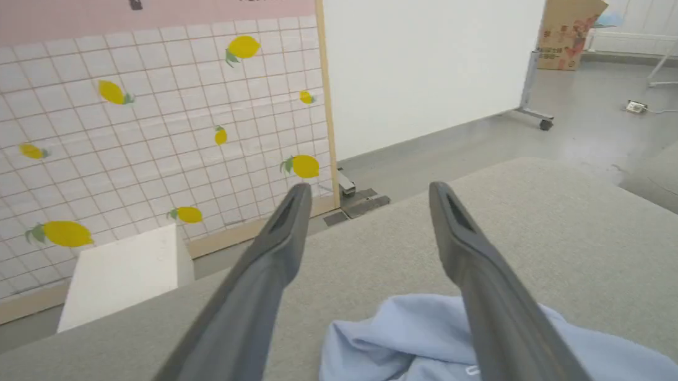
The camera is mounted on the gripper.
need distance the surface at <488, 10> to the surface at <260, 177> Best guess: 1121 millimetres.
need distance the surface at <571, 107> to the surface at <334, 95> Best guess: 1647 millimetres.
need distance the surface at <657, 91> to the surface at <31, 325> Best guess: 3374 millimetres.
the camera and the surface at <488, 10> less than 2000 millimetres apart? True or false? True.
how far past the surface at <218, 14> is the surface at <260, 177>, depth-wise 241 millimetres, approximately.
